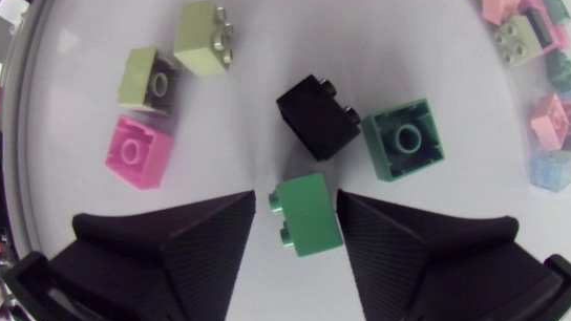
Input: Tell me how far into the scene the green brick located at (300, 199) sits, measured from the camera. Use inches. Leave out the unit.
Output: 3.5
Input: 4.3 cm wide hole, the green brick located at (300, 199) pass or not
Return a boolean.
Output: True
